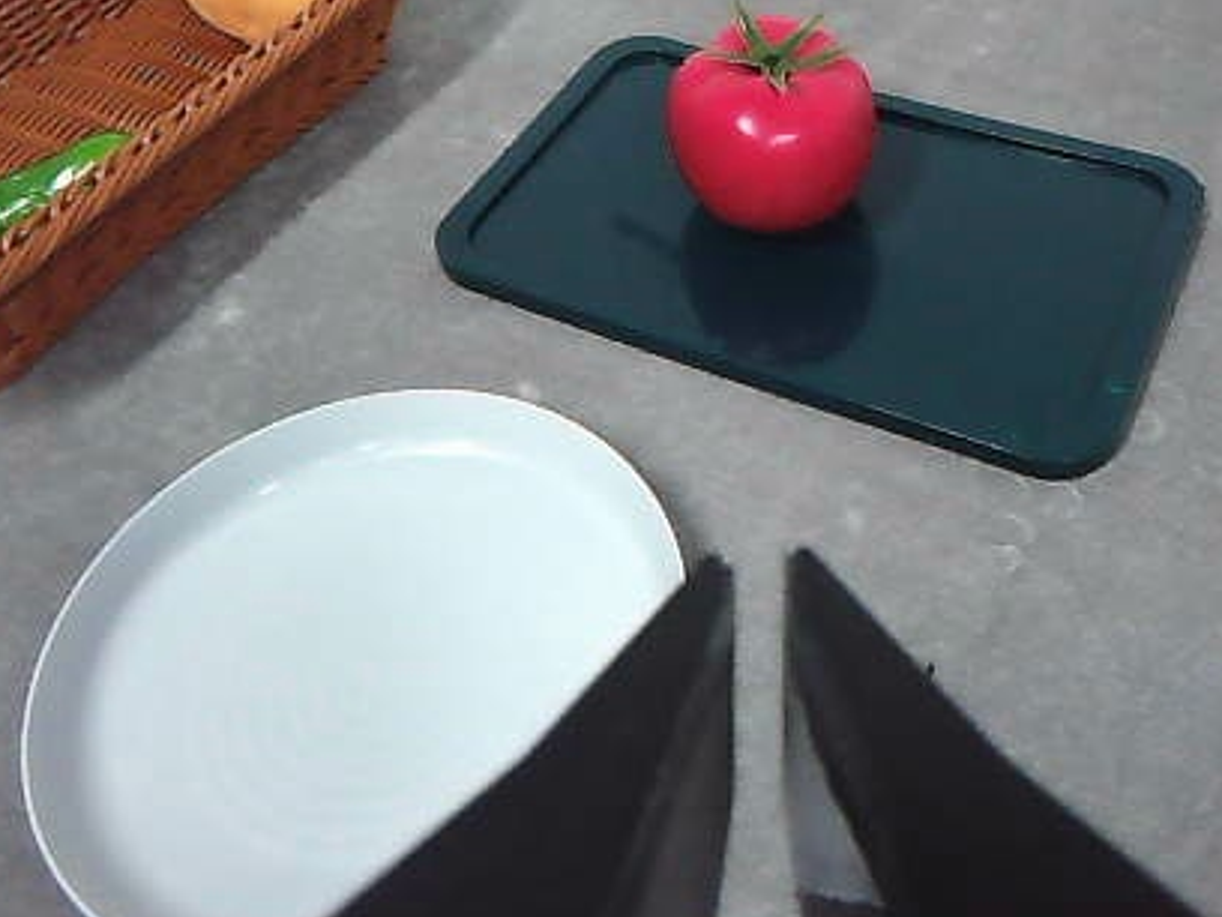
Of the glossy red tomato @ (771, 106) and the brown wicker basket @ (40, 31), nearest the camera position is the glossy red tomato.
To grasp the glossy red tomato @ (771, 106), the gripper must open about 8 centimetres.
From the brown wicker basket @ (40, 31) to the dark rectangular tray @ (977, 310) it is 44 centimetres.
